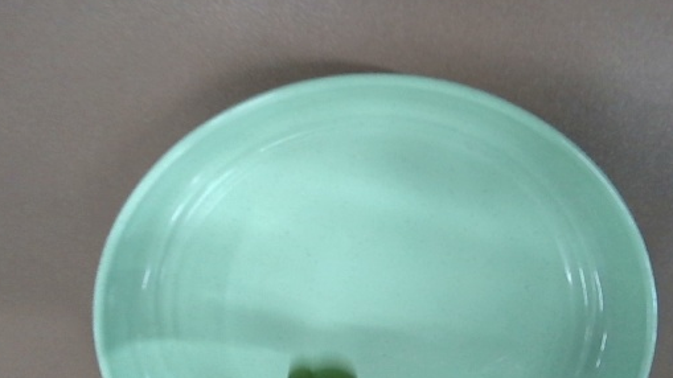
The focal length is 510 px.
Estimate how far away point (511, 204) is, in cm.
18.4
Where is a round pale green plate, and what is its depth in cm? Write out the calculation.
Location: (401, 229)
Edge pixels: (103, 377), (636, 230)
Span in the image = √((636 - 103)² + (377 - 230)²) = 553 px
Actual span ≈ 19.0 cm
Distance = focal length · actual span / span in the image = 510 · 19.0 / 553 = 17.5 cm
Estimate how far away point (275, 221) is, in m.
0.189
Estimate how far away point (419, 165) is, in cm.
18.0
